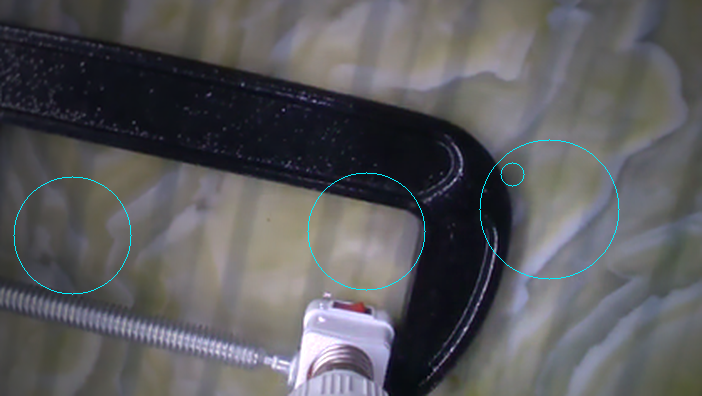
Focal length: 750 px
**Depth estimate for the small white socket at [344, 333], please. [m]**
0.306 m

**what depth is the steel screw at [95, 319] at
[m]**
0.348 m

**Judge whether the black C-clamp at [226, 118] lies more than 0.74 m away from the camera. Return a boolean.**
false

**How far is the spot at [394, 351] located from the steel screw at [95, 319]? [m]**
0.140 m

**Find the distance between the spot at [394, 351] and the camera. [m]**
0.352 m

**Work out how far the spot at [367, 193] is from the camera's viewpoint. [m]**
0.345 m

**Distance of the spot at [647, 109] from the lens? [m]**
0.350 m

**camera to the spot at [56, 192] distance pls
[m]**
0.363 m

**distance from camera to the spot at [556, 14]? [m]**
0.345 m

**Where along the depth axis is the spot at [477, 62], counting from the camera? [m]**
0.349 m

